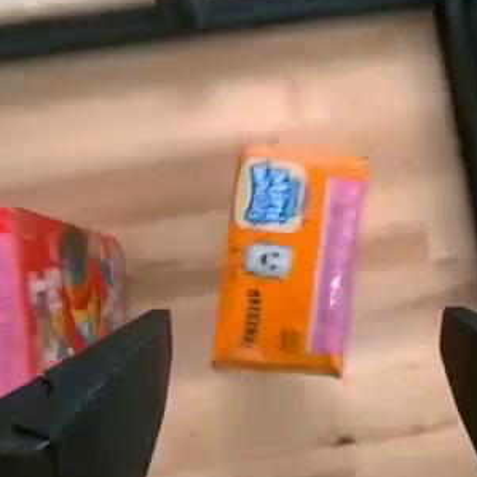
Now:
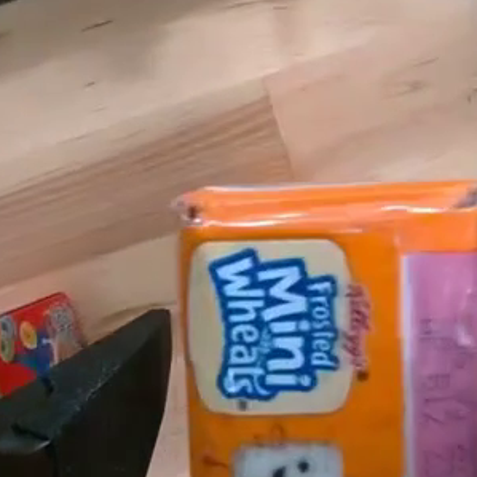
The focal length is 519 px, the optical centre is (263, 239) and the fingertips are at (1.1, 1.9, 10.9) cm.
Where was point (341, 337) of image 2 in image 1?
[299, 203]
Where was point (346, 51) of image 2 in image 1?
[328, 120]
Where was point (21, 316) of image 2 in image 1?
[99, 238]
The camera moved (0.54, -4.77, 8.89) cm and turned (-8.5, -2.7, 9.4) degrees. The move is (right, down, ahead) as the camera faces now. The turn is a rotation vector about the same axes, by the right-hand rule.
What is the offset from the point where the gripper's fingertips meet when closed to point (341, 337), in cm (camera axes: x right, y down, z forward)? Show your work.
In image 1: (299, 203)
Lens distortion: small
Without the rotation = (299, 203) rotated by (8.5, 2.7, -9.4) degrees = (312, 117)
Parallax in y = 117 - 337 = -220 px
Pixels from centre = 117 - 239 = -122 px
Depth = (focal length · move down - pixels from centre · move ahead) / parallax = (519 · (-4.77) - (-122) · 8.89) / (-220) = (-2475.63 - (-1084.58)) / (-220) = -1391.05 / (-220) = 6.3 cm
Right of the camera = (x - centre x) · depth / focal length = (341 - 263) · 6.3 / 519 = 0.9 cm
Down from the camera = (y - centre y) · depth / focal length = (337 - 239) · 6.3 / 519 = 1.2 cm
From the fingertips = (right, down, depth) - fingertips = (0.9, 1.2, 6.3) - (1.1, 1.9, 10.9) = (-0.2, -0.7, -4.6) cm
Between the fingers? no
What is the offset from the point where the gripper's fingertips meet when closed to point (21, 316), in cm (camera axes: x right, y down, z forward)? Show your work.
In image 1: (99, 238)
Lens distortion: small
Without the rotation = (99, 238) rotated by (8.5, 2.7, -9.4) degrees = (120, 186)
Parallax in y = 186 - 316 = -130 px
Pixels from centre = 186 - 239 = -53 px
Depth = (focal length · move down - pixels from centre · move ahead) / parallax = (519 · (-4.77) - (-53) · 8.89) / (-130) = (-2475.63 - (-471.17)) / (-130) = -2004.46 / (-130) = 15.4 cm
Right of the camera = (x - centre x) · depth / focal length = (21 - 263) · 15.4 / 519 = -7.2 cm
Down from the camera = (y - centre y) · depth / focal length = (316 - 239) · 15.4 / 519 = 2.3 cm
From the fingertips = (right, down, depth) - fingertips = (-7.2, 2.3, 15.4) - (1.1, 1.9, 10.9) = (-8.3, 0.4, 4.5) cm
Between the fingers? no
